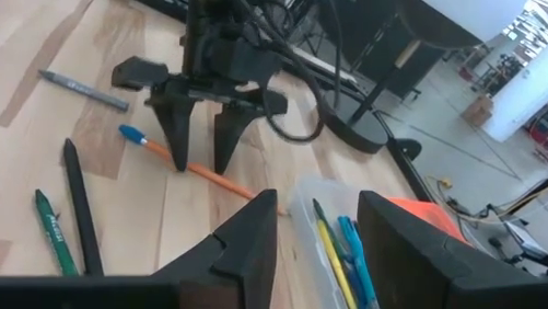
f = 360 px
From the camera's viewpoint, the closer of the point at [509, 262] and the point at [414, 204] is the point at [414, 204].
The point at [427, 123] is at a depth of 4.44m.
Along the camera's viewing axis, the point at [480, 2] is 0.50m out.
The distance of the point at [414, 204] from the point at [186, 202] is about 0.33m.
As the crow flies, the point at [469, 118] to the point at [480, 2] is 5.16m.
Along the camera's viewing axis, the point at [469, 118] is 5.00m out.
The distance between the camera and the point at [439, 142] comes out to 4.15m.
The distance separating the point at [509, 262] and the point at [427, 123] is roughly 2.02m.
